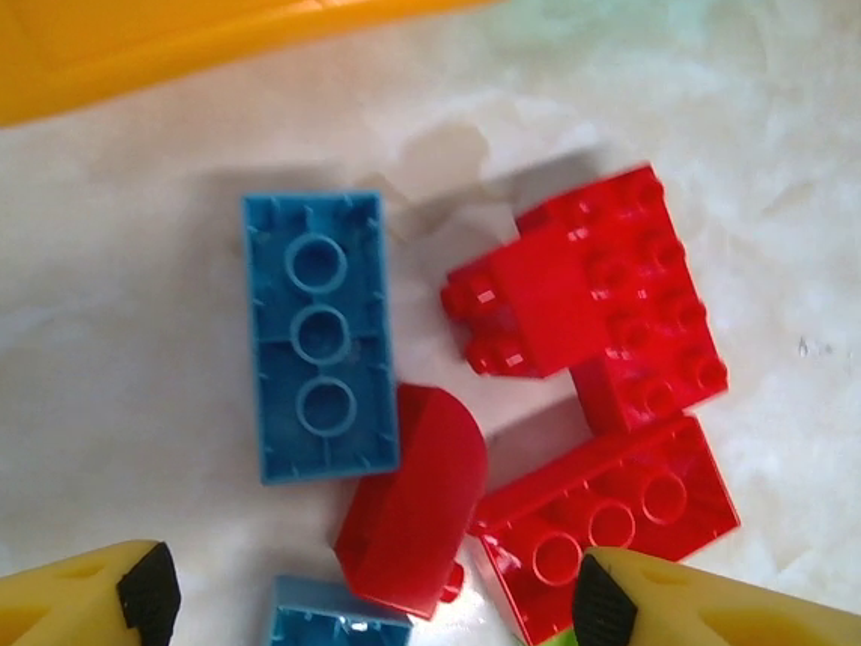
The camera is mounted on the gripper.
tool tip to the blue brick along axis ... 2.1 in
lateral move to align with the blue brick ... Left 0.5 in
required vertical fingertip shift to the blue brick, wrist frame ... Up 0.7 in
